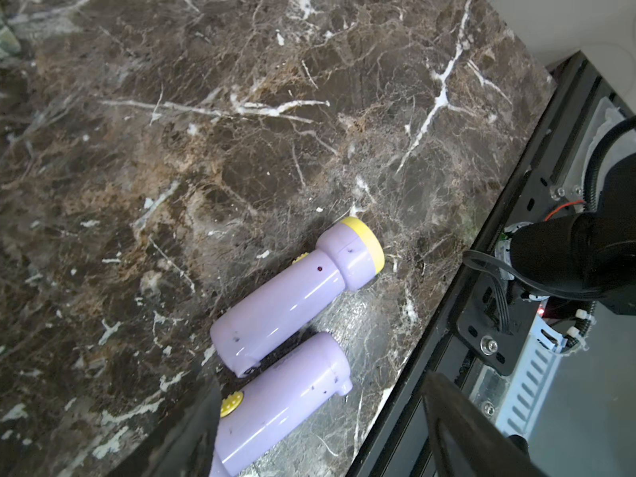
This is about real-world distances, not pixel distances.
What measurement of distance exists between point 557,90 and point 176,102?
44.5cm

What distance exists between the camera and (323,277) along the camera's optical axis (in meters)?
0.17

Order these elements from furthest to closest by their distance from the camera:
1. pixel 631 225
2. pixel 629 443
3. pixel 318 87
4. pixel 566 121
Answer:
pixel 566 121 > pixel 629 443 > pixel 318 87 > pixel 631 225

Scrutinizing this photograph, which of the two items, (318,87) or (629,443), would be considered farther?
(629,443)

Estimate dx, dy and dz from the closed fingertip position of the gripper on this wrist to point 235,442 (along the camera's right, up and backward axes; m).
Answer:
(-0.046, -0.054, -0.051)

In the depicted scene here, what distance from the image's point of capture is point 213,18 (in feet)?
0.74

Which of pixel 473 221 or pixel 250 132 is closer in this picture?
pixel 250 132

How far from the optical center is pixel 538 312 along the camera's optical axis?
25.4 centimetres

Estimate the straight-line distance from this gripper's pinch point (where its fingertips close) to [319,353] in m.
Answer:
0.08

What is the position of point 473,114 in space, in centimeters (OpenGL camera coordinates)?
(16.9, 12.6, -28.8)

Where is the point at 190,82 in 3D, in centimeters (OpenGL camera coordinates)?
(-10.0, 11.5, -21.1)

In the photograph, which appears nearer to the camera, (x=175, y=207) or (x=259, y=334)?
(x=259, y=334)

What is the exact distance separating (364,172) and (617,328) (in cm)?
32.4

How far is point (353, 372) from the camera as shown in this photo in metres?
0.21

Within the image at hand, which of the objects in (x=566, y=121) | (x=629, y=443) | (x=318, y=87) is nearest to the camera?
(x=318, y=87)

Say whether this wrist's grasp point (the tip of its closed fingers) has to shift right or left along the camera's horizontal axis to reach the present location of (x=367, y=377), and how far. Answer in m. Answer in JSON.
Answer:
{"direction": "right", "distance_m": 0.038}

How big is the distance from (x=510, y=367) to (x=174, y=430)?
0.27 metres

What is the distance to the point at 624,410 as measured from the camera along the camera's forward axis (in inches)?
10.60

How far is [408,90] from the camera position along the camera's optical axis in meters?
0.27

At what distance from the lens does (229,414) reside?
153 mm

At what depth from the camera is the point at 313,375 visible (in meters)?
0.17

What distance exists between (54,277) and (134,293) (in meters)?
0.04

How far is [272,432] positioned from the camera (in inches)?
6.05

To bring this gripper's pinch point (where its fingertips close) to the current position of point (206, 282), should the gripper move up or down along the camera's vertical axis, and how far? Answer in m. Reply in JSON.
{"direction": "up", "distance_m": 0.022}

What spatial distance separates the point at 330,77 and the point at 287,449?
28.5cm

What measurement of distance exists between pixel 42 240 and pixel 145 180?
68 millimetres

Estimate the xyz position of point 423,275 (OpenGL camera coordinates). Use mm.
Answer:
(95, -31, -239)
